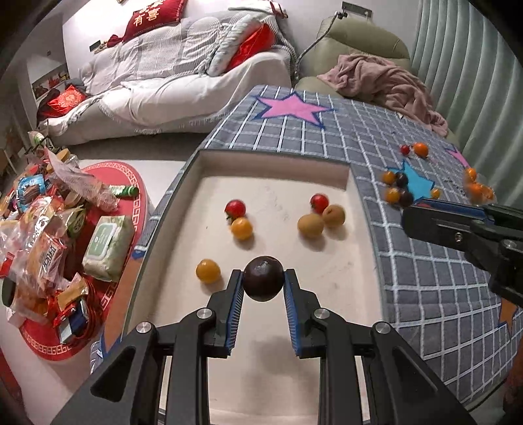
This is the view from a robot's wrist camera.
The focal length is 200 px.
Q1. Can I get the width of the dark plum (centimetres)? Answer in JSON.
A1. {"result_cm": 2.6}

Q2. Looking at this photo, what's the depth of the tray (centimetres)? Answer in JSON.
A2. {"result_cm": 25.1}

